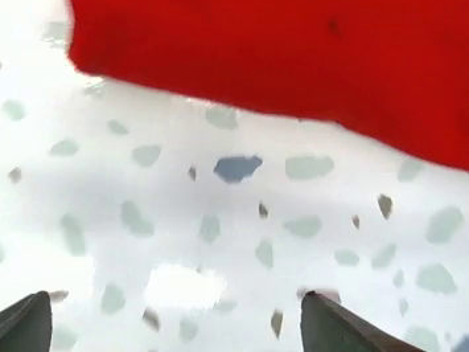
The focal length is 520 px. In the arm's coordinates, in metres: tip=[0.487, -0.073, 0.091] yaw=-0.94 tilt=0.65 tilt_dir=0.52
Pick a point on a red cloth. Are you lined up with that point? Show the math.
Red cloth: at (435, 36)
Where the gripper would land, going straight down: (160, 243)
Gap right in the picture ≈ 0.107 m
Gap up in the picture ≈ 0.085 m
Picture right, in the arm's axes = (cos(yaw), sin(yaw)) = (cos(-0.94), sin(-0.94)) = (0.590, -0.808)
Picture up, in the arm's axes = (-sin(yaw), cos(yaw)) = (0.808, 0.590)
Move = gap right × picture right + gap up × picture up = 0.107 × (0.590, -0.808) + 0.085 × (0.808, 0.590) = (0.132, -0.036) m
Goal = tip + move = (0.487, -0.073) + (0.132, -0.036) = (0.619, -0.109) m
Distance to move = √(0.132² + (-0.036)²) = 0.137 m
Lined up (within 0.02 m)? 0.137 ≥ 0.02, so no
